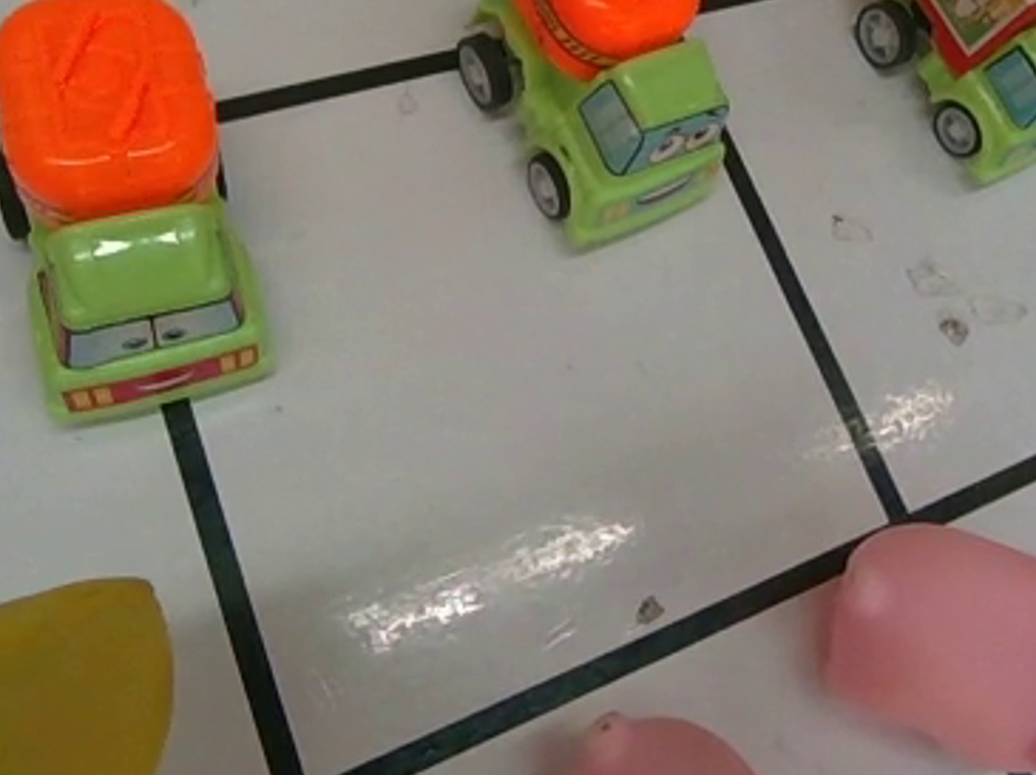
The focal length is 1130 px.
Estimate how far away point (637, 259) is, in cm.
18.8
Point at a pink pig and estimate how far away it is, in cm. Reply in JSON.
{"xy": [949, 620], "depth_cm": 15.2}
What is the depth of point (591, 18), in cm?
16.3
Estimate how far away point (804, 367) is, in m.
0.188
